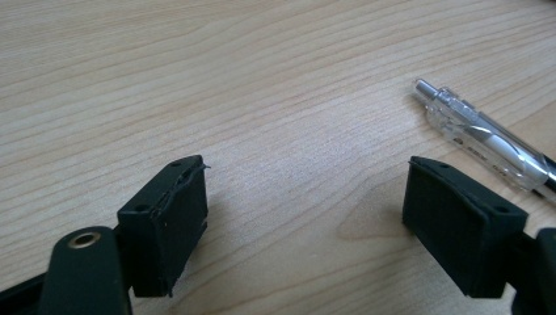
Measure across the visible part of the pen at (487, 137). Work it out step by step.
Physical size ≈ 1.5 cm
Edges: (475, 156), (497, 124)
Size in the image = √((497 − 475)² + (156 − 124)²) = 39 px
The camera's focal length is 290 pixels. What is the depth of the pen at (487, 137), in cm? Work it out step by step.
Depth = focal length × physical size / size in the image = 290 × 1.5 / 39 = 11.2 cm
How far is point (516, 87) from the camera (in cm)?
13.6
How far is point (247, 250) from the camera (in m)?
0.099
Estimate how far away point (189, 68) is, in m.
0.140
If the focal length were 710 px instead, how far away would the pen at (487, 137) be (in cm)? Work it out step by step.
Depth = focal length × physical size / size in the image = 710 × 1.5 / 39 = 27.3 cm
